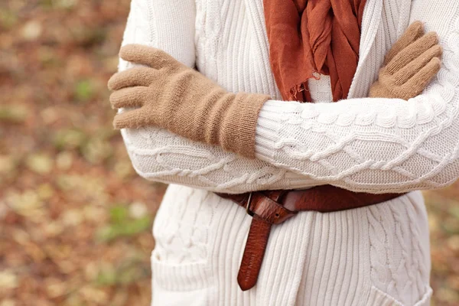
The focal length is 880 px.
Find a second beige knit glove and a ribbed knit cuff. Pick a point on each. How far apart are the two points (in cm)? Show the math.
Second beige knit glove: pixel (183, 101), depth ≈ 122.7 cm
Ribbed knit cuff: pixel (242, 124), depth ≈ 119.9 cm
Difference in the image plane ≈ 8.9 cm
Depth difference = 122.7 - 119.9 = 2.8 cm
Straight-line distance = √(difference in the image plane² + depth difference²) = √(8.9² + 2.8²) = 9.3 cm
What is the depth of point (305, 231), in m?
1.292
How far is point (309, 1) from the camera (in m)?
1.256
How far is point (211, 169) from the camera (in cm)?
126.1
